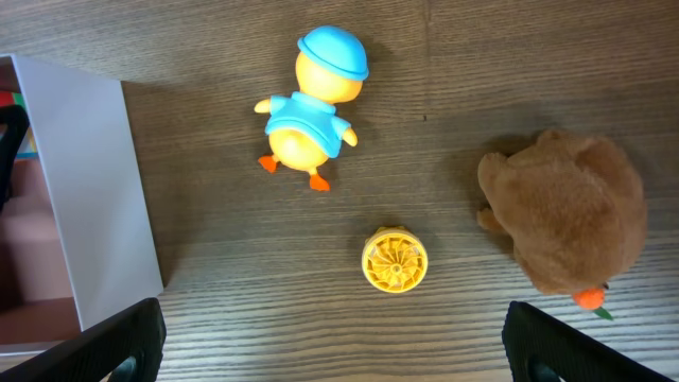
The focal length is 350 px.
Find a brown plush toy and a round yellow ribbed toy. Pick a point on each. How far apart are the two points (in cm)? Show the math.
Brown plush toy: at (568, 212), depth ≈ 19.8 cm
Round yellow ribbed toy: at (395, 260), depth ≈ 26.7 cm
Offset in the image plane ≈ 9.8 cm
Depth offset = 26.7 - 19.8 = 6.9 cm
Total distance = √(offset in the image plane² + depth offset²) = √(9.8² + 6.9²) = 12.0 cm
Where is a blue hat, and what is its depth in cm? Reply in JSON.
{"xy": [334, 51], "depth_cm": 23.0}
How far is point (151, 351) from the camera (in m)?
0.088
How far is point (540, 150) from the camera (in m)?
0.227
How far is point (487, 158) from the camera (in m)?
0.259
